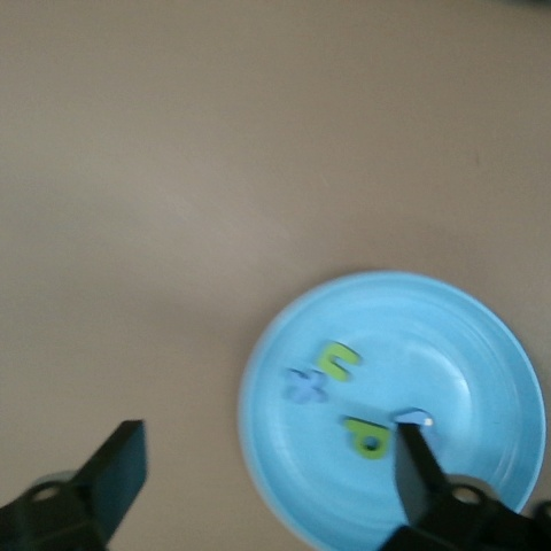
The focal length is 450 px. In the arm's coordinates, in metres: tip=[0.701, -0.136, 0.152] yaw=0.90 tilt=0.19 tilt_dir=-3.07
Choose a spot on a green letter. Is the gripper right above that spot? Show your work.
Green letter: pixel (371, 436)
Going straight down, the gripper lands at: (312, 377)
Error right in the image ≈ 0.041 m
Error up in the image ≈ -0.042 m
Image right, in the arm's axes = (cos(yaw), sin(yaw)) = (cos(0.90), sin(0.90)) = (0.622, 0.783)
Image up, in the arm's axes = (-sin(yaw), cos(yaw)) = (-0.783, 0.622)
Move = error right × image right + error up × image up = 0.041 × (0.622, 0.783) + (-0.042) × (-0.783, 0.622) = (0.058, 0.006) m
Goal = tip + move = (0.701, -0.136) + (0.058, 0.006) = (0.759, -0.130) m
Distance to move = √(0.058² + 0.006²) = 0.058 m
Lined up (within 0.02 m)? 0.058 ≥ 0.02, so no
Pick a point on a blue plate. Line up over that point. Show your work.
Blue plate: pixel (374, 350)
Going straight down, the gripper lands at: (312, 377)
Error right in the image ≈ 0.045 m
Error up in the image ≈ 0.019 m
Image right, in the arm's axes = (cos(yaw), sin(yaw)) = (cos(0.90), sin(0.90)) = (0.622, 0.783)
Image up, in the arm's axes = (-sin(yaw), cos(yaw)) = (-0.783, 0.622)
Move = error right × image right + error up × image up = 0.045 × (0.622, 0.783) + 0.019 × (-0.783, 0.622) = (0.013, 0.047) m
Goal = tip + move = (0.701, -0.136) + (0.013, 0.047) = (0.714, -0.089) m
Distance to move = √(0.013² + 0.047²) = 0.049 m
Lined up before the move (within 0.02 m)? 0.049 ≥ 0.02, so no
